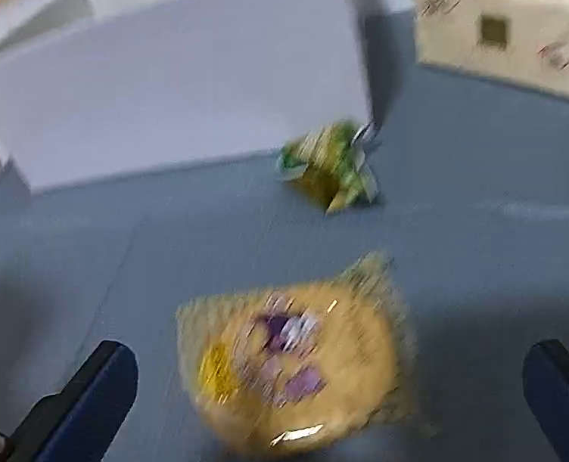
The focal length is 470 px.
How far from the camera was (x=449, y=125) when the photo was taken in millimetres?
280

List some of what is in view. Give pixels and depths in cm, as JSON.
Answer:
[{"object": "yellow packet", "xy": [300, 361], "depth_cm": 17.1}, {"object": "green packet", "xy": [329, 172], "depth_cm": 22.8}, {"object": "desk", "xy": [523, 262], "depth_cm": 19.7}]

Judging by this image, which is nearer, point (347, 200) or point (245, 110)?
point (347, 200)

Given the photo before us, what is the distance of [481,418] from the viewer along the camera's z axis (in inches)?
6.10

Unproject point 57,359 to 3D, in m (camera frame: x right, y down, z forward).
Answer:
(-0.124, 0.070, 0.224)

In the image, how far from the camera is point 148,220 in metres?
0.287

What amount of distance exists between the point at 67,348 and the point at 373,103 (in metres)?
0.254

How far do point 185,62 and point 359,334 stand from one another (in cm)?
18.4

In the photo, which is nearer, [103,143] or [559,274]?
[559,274]

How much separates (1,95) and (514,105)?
0.364 meters

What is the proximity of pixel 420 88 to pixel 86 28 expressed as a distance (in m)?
0.233

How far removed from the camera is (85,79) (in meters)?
0.269

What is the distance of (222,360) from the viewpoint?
0.597ft

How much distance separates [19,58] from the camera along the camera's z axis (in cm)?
26.0

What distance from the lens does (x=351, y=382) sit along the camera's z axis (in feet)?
0.523

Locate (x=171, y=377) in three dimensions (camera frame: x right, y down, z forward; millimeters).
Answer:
(-53, 67, 203)

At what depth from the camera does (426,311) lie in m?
0.194

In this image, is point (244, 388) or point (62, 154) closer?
point (244, 388)
